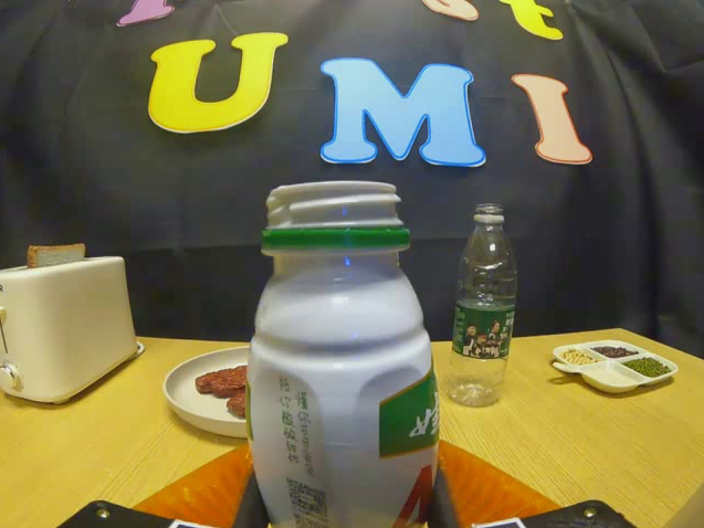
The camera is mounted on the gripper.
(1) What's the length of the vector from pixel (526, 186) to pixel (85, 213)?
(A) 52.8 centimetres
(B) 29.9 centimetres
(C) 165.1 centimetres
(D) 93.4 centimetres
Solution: (D) 93.4 centimetres
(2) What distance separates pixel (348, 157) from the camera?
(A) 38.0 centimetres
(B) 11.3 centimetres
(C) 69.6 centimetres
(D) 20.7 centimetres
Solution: (C) 69.6 centimetres
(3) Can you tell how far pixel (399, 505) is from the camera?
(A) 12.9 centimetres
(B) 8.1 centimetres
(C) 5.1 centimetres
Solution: (B) 8.1 centimetres
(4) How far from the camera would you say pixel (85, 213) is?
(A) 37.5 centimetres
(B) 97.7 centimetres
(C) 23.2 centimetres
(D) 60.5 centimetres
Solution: (D) 60.5 centimetres
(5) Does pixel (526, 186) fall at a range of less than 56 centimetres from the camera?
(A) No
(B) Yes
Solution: (A) No
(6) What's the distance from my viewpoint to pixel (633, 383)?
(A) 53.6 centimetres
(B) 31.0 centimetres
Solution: (B) 31.0 centimetres
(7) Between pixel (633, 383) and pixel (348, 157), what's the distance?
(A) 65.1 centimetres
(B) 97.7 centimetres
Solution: (A) 65.1 centimetres
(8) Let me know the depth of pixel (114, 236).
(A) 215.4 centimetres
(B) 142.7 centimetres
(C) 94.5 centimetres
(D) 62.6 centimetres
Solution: (D) 62.6 centimetres
